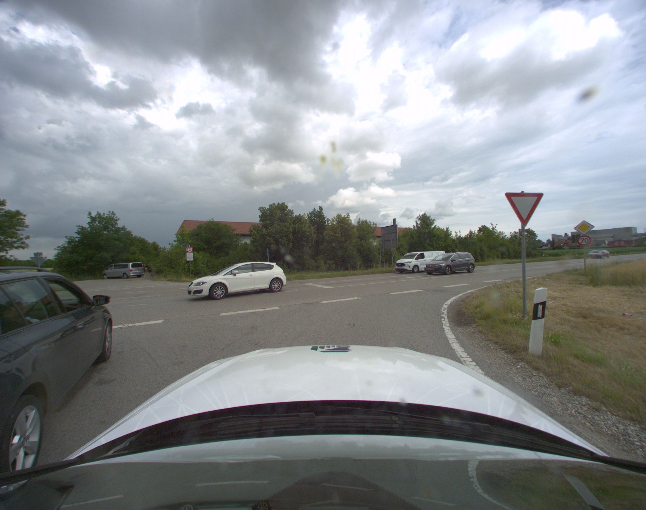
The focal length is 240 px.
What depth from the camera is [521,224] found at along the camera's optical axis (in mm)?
5283

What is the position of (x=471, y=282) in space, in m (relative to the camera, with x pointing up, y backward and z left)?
(-1.38, -11.77, -7.00)

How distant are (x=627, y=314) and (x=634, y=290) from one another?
4463 mm

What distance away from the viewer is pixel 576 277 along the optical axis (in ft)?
40.9

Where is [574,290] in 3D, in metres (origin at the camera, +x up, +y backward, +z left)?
(-1.27, -8.48, -8.66)

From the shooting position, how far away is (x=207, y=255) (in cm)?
2730

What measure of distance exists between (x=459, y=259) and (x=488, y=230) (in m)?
36.2

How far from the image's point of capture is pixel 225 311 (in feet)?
22.7

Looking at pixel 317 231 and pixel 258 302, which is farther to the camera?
pixel 317 231

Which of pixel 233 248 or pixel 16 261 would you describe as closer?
pixel 16 261

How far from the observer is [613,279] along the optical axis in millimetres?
10536

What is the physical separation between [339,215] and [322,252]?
213 inches

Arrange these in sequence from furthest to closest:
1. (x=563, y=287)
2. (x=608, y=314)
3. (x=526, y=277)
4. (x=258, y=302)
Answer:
(x=526, y=277)
(x=563, y=287)
(x=258, y=302)
(x=608, y=314)

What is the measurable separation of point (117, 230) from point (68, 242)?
5.20m

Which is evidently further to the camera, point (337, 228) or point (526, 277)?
point (337, 228)

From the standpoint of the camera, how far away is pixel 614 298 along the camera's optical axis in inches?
271

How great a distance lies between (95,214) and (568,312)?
1808 inches

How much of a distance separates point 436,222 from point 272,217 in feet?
85.6

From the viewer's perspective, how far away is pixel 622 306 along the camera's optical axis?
6.02 m

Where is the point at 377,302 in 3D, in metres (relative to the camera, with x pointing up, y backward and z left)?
(-1.50, -7.49, -1.55)

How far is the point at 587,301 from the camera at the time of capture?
6684 millimetres

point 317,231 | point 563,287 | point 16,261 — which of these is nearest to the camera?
point 563,287

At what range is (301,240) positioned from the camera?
2797 centimetres
